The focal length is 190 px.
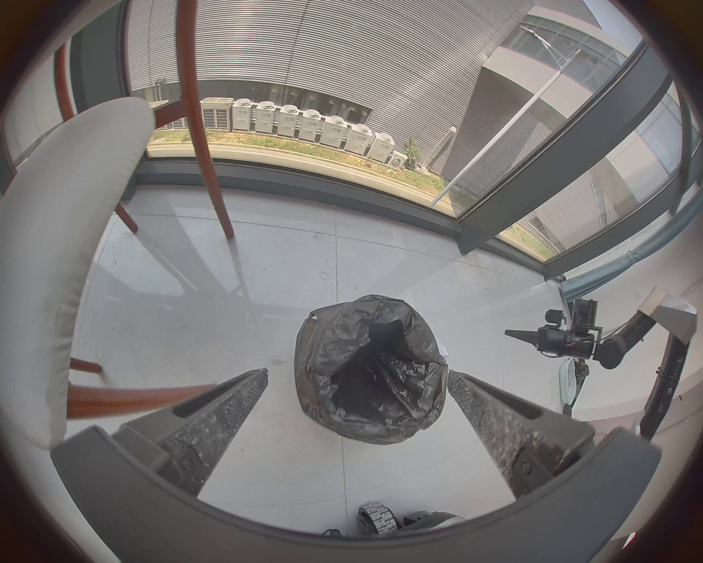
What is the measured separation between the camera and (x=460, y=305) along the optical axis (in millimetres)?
729

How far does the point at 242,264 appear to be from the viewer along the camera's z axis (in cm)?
47.6

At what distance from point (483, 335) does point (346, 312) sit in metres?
0.770

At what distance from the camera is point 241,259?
480 millimetres

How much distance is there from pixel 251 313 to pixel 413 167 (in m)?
0.705

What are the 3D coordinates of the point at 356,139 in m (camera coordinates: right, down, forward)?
(0.016, -0.444, 0.507)

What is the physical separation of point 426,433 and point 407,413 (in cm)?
38.1

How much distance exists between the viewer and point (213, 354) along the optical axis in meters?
0.374

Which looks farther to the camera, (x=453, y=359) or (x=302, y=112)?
(x=453, y=359)

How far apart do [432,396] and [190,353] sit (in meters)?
0.521

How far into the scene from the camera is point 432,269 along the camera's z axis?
0.740m

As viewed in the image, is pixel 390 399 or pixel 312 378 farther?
pixel 390 399

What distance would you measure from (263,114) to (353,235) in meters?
0.477

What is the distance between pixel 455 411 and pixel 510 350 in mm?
528

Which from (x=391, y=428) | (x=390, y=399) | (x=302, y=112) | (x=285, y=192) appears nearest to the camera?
(x=391, y=428)

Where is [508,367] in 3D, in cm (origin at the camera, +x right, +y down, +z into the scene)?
(78.2, 42.3, 73.1)

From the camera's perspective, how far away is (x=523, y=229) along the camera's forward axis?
0.946 m

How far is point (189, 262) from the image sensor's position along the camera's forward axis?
42.0 cm

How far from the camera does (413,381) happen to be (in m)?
0.296

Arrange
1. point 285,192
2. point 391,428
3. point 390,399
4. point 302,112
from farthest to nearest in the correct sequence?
point 285,192
point 302,112
point 390,399
point 391,428

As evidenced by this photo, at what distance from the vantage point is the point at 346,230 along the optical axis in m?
0.649

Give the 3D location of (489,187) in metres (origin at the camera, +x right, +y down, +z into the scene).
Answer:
(0.608, -0.413, 0.670)

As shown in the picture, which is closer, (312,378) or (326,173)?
(312,378)
